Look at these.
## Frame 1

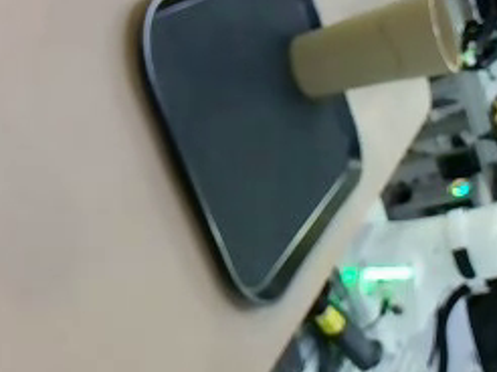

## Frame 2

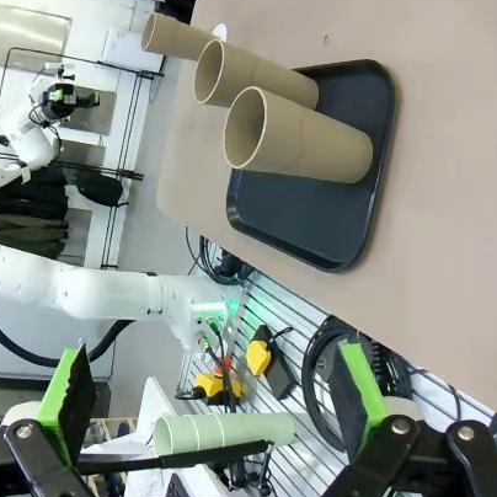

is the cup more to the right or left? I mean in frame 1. Right
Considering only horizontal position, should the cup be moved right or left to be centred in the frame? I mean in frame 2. Right
